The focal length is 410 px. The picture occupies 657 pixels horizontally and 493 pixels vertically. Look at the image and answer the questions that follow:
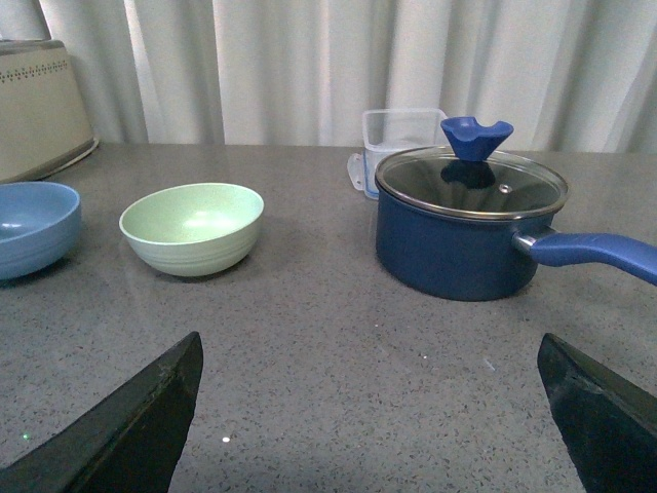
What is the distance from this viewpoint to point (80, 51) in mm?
703

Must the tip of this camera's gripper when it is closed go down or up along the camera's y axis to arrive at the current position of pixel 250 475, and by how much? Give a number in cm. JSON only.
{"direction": "down", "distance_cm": 10.4}

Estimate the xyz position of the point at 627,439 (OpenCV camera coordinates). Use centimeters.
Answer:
(5.4, 3.4, 7.4)

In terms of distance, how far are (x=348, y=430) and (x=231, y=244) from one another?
188 millimetres

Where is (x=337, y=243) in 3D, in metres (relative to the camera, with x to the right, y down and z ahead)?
(0.009, -0.008, 0.453)

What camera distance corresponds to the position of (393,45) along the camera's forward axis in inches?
27.23

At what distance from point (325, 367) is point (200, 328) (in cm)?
11.2

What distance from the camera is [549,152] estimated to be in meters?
0.745

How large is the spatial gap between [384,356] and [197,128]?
25.24 inches

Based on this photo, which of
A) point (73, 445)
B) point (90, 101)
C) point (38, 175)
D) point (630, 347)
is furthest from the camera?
point (90, 101)

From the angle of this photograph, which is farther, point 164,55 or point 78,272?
point 164,55

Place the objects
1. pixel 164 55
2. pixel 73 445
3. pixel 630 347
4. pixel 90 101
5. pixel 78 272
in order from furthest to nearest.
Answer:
pixel 90 101 → pixel 164 55 → pixel 78 272 → pixel 630 347 → pixel 73 445

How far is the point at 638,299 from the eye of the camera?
36.6cm

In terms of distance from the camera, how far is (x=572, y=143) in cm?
77.7

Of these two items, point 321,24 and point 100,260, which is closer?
point 100,260

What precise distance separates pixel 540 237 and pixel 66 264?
1.469 ft

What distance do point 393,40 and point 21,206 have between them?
1.953 ft

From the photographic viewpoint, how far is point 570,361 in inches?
3.46

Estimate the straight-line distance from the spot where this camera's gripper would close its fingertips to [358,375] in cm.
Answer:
20.3

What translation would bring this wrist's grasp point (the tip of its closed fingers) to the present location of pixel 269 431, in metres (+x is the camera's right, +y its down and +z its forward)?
(-0.045, 0.089, 0.152)

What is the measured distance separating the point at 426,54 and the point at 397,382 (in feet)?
1.900

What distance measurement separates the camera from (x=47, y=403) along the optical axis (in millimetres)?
272

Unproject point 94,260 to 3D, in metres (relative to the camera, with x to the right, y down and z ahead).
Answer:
(-0.245, 0.009, 0.425)

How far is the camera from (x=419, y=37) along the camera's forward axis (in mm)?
659

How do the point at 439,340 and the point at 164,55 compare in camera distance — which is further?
the point at 164,55

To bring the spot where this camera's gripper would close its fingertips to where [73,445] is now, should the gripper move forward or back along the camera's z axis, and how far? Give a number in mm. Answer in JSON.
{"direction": "back", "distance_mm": 37}

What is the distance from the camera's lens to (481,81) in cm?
71.4
